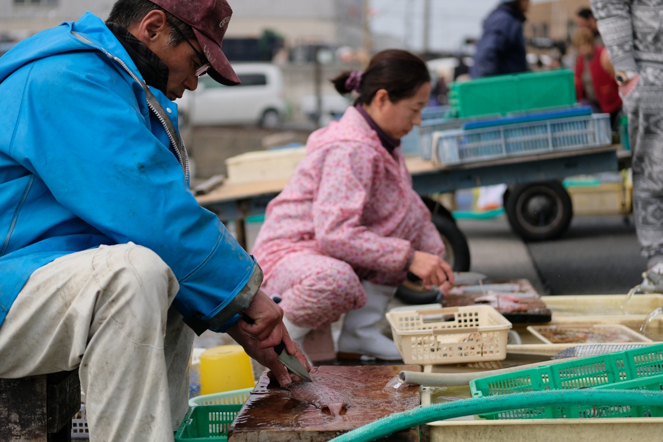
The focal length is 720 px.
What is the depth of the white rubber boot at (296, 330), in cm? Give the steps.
Edges: (283, 317), (310, 330)
Actual size: about 15.0 cm
Apparent size = sqrt((310 - 283)^2 + (330 - 317)^2) = 30 px
Depth = focal length * actual size / apparent size = 720 * 15.0 / 30 = 360.0 cm
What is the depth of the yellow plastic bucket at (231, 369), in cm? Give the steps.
Edges: (200, 369), (253, 369)
Actual size: about 22.1 cm
Apparent size = 253 - 200 = 53 px
Depth = focal length * actual size / apparent size = 720 * 22.1 / 53 = 300.2 cm
